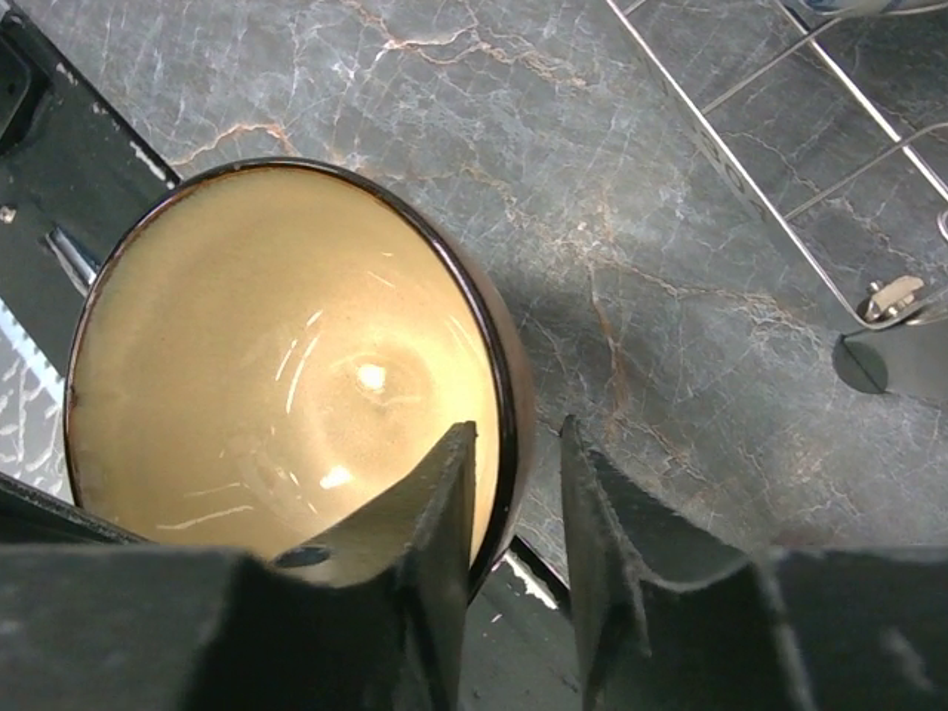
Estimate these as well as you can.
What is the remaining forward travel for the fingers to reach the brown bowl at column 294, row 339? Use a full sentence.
The fingertips would draw level with the brown bowl at column 294, row 339 after a forward move of 0.045 metres.
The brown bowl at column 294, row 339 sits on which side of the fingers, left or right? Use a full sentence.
From the hand's current position, the brown bowl at column 294, row 339 is to the left.
